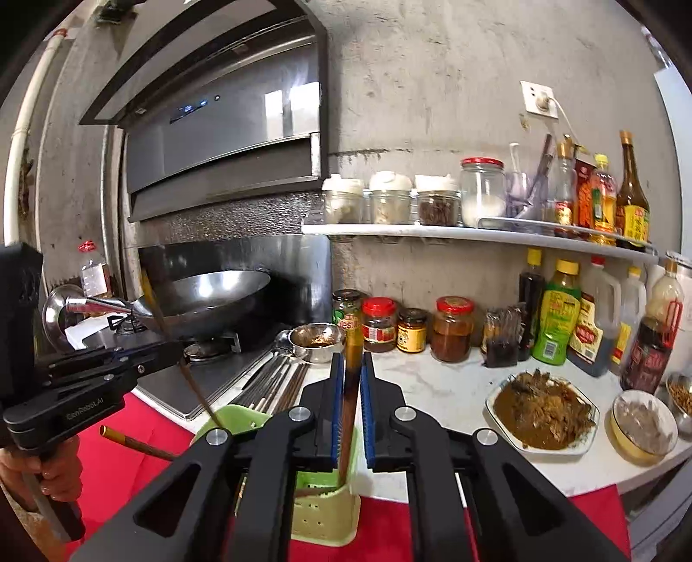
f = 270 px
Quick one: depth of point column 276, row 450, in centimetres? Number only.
6.0
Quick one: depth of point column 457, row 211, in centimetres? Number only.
45.7
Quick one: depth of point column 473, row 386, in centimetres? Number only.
46.7
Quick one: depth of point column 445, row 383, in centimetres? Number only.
48.7
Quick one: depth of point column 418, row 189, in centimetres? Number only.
46.5
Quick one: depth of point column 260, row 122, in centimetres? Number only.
53.9
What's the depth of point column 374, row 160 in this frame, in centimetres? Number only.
55.5
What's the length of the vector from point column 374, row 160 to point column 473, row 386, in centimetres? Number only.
53.2
